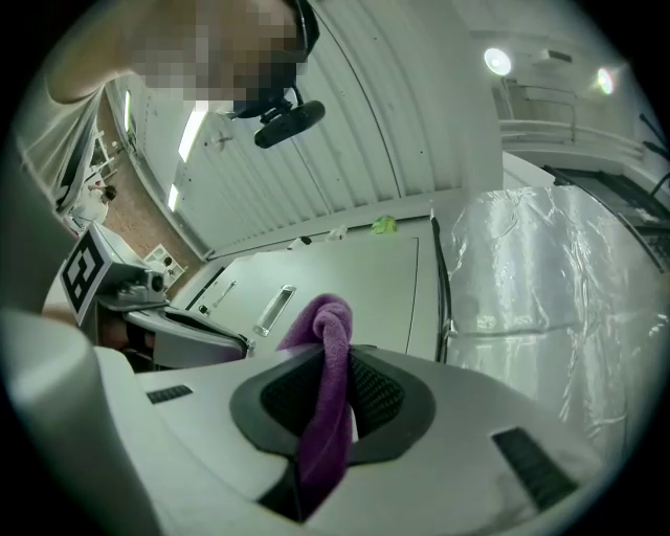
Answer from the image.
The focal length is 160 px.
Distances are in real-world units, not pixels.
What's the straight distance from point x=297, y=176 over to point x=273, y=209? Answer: 0.64 m.
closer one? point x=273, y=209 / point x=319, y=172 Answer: Point x=319, y=172.
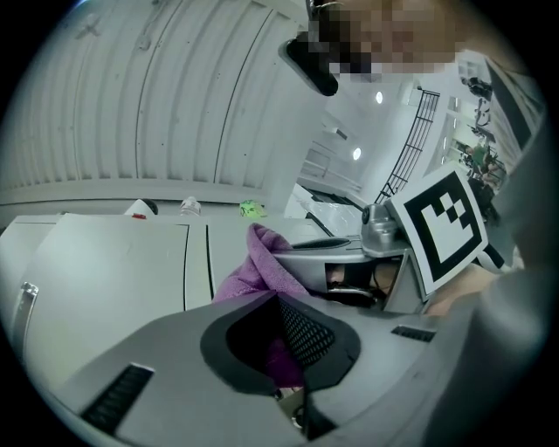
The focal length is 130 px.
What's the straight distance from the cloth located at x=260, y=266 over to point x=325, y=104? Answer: 1.36 m.
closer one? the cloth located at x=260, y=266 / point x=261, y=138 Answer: The cloth located at x=260, y=266.
